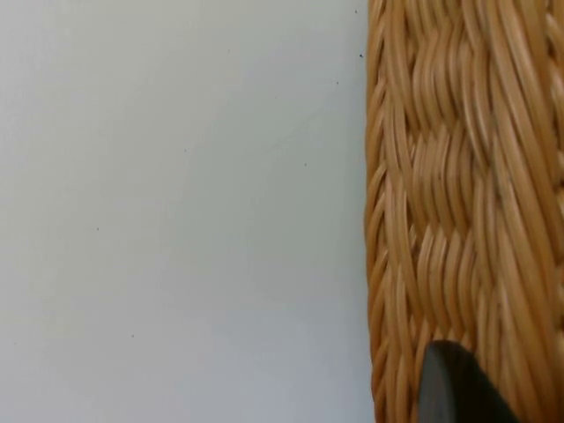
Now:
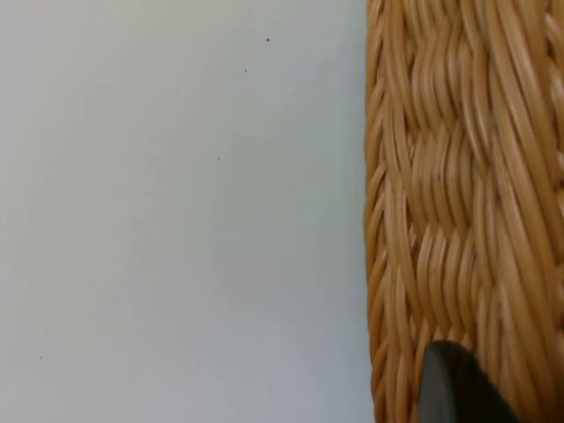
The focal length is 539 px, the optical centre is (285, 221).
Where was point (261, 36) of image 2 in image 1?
[354, 51]
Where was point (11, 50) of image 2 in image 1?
[133, 49]
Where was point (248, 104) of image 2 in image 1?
[338, 114]
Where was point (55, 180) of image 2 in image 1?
[162, 171]
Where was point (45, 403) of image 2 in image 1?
[134, 379]
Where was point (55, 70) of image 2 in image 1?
[170, 70]
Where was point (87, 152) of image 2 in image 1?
[191, 148]
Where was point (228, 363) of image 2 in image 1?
[300, 360]
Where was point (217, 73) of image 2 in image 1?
[311, 83]
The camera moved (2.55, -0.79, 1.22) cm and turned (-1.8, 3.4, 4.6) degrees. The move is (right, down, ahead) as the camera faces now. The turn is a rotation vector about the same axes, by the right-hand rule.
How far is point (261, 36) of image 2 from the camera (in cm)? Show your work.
Match in image 1: (354, 51)
Lens distortion: small
Corrected for the turn = (354, 51) rotated by (1.8, -3.4, -4.6) degrees = (308, 29)
Shift in x = 308 − 261 = 47 px
Pixels from centre = 308 − 285 = 23 px
Depth = (focal length × move right − pixels from centre × move ahead) ÷ shift = (539 × 2.55 − 23 × 1.22) ÷ 47 = (1374.45 − 28.06) ÷ 47 = 1346.39 ÷ 47 = 28.6 cm
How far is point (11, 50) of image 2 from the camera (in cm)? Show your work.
Match in image 1: (133, 49)
Lens distortion: small
Corrected for the turn = (133, 49) rotated by (1.8, -3.4, -4.6) degrees = (82, 41)
Shift in x = 82 − 11 = 71 px
Pixels from centre = 82 − 285 = -203 px
Depth = (focal length × move right − pixels from centre × move ahead) ÷ shift = (539 × 2.55 − (-203) × 1.22) ÷ 71 = (1374.45 − (-247.66)) ÷ 71 = 1622.11 ÷ 71 = 22.8 cm
